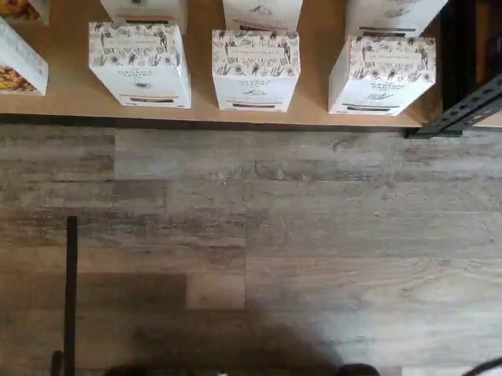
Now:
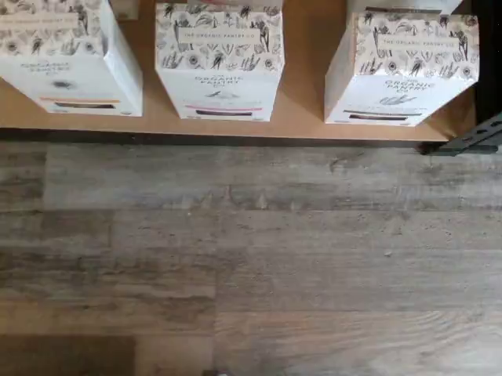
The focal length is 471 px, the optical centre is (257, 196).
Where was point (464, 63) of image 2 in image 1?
[425, 70]
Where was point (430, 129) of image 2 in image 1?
[408, 117]
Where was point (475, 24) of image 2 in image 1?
[433, 44]
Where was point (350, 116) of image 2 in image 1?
[347, 108]
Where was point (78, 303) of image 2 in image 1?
[142, 249]
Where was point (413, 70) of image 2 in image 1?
[389, 76]
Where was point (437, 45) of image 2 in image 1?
[406, 58]
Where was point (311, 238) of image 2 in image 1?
[318, 202]
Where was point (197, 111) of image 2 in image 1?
[233, 104]
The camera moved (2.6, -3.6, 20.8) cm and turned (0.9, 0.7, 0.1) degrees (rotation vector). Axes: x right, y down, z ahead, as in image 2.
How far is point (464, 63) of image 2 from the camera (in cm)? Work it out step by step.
In image 1: (425, 70)
Lens distortion: small
Without the rotation = (425, 70) rotated by (-0.9, -0.7, -0.1) degrees = (418, 78)
Shift in x = 418 - 464 = -46 px
Pixels from centre = 418 - 257 = 161 px
Depth = (focal length * move right - pixels from centre * move ahead) / shift = (471 * 2.6 - 161 * 20.8) / (-46) = (1224.6 - 3348.8) / (-46) = -2124.2 / (-46) = 46.2 cm
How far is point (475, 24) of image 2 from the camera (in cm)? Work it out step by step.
In image 1: (433, 44)
Lens distortion: small
Without the rotation = (433, 44) rotated by (-0.9, -0.7, -0.1) degrees = (425, 52)
Shift in x = 425 - 475 = -50 px
Pixels from centre = 425 - 257 = 168 px
Depth = (focal length * move right - pixels from centre * move ahead) / shift = (471 * 2.6 - 168 * 20.8) / (-50) = (1224.6 - 3494.4) / (-50) = -2269.8 / (-50) = 45.4 cm
